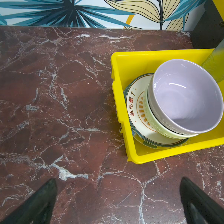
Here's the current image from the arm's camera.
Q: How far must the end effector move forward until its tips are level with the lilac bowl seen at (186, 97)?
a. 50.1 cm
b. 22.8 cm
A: b.
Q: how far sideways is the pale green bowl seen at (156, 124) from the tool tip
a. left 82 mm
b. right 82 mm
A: b.
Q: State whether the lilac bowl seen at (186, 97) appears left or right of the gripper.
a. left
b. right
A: b.
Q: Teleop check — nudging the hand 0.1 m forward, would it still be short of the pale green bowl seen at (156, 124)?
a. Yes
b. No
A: a.
